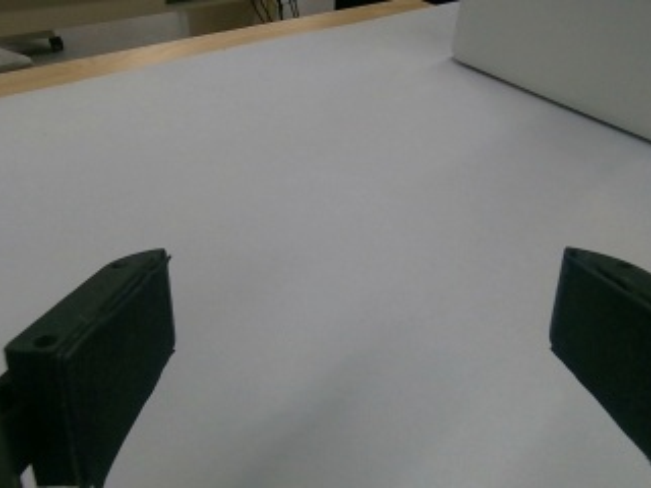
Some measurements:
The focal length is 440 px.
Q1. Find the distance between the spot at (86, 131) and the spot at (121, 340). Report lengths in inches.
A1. 10.4 inches.

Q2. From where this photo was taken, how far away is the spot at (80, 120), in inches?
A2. 11.6 inches.

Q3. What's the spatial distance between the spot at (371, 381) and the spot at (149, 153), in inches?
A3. 7.7 inches.

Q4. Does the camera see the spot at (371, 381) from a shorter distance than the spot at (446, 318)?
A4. Yes.

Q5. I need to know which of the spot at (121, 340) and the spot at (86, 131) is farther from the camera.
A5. The spot at (86, 131).

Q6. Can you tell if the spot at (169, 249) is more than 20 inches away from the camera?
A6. No.

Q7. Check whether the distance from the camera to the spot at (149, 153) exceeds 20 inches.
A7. No.

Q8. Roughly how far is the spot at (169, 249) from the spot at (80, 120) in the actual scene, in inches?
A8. 5.9 inches.

